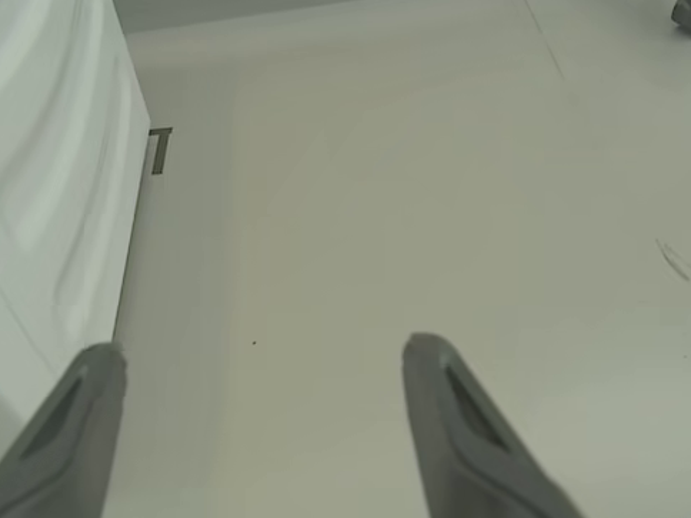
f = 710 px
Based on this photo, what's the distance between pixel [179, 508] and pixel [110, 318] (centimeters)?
roughly 17.2 cm
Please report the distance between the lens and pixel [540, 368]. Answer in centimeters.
About 54.8 cm from the camera.
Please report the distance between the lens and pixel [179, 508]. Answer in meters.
Depth: 0.484 m.
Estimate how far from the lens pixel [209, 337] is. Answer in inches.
Looks like 23.0 in.
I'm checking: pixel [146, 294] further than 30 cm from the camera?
Yes.
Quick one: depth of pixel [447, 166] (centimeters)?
70.5 cm.
